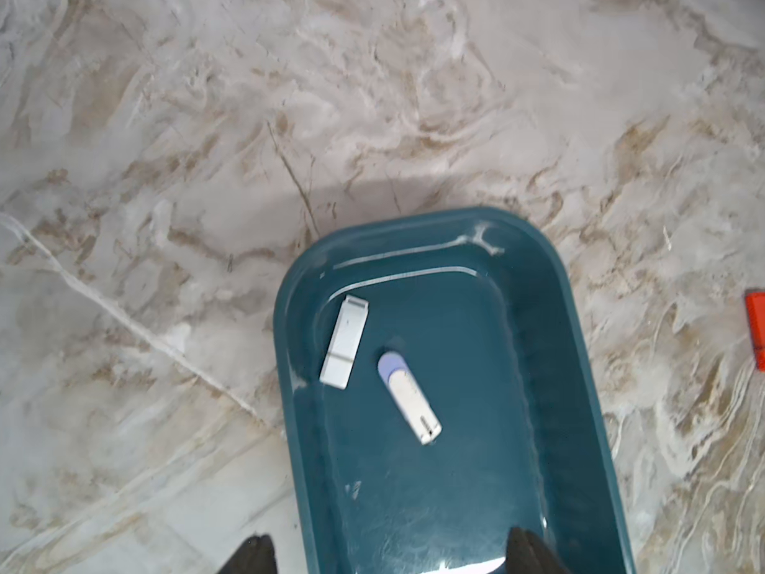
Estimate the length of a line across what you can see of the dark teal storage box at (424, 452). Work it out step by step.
Real size ≈ 16.9 cm
Opposite edges: (293, 475), (603, 422)
Apparent size = sqrt((603 - 293)^2 + (475 - 422)^2) = 314 px
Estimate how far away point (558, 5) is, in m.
0.334
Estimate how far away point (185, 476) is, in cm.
25.9
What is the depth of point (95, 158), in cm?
27.6
